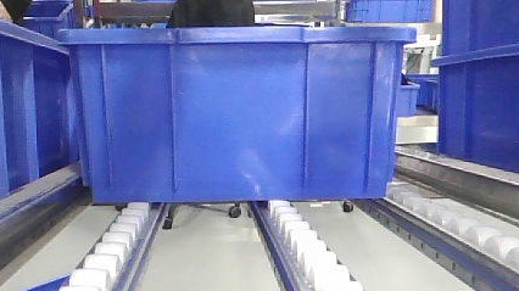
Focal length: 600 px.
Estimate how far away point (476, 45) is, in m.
0.853
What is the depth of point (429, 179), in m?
0.792
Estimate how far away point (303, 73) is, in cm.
59.0
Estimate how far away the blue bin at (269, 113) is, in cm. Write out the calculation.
True size ≈ 31.2 cm
Edges: (83, 116), (393, 112)
Size in pixels = √((393 - 83)² + (116 - 112)²) = 310 px
Distance = focal length × true size / size in pixels = 600 × 31.2 / 310 = 60.4 cm
